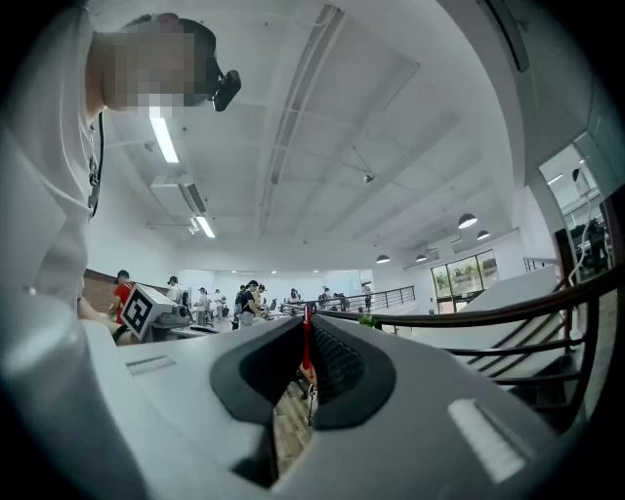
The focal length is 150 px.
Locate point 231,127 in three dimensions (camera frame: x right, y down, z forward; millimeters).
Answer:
(-1216, -1861, 1795)

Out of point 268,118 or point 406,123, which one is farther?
point 406,123

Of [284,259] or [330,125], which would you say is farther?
[284,259]

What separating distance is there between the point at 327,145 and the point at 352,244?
4765mm

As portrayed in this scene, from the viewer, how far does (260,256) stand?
5.518 m

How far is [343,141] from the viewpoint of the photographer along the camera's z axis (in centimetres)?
239.9

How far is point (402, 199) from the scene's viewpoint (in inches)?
163.56

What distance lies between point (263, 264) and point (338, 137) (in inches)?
187.90

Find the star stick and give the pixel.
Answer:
(308,345)

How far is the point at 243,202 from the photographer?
12.060 ft

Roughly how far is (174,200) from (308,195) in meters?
3.130

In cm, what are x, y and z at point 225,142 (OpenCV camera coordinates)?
(-142.3, -175.1, 199.4)

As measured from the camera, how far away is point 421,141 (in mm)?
2250

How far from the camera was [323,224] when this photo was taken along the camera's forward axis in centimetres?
539.6

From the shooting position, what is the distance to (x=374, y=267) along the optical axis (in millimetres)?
6542

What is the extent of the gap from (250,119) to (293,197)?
2298 millimetres

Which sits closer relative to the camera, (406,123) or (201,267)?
(406,123)

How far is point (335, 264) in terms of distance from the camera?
6.232m
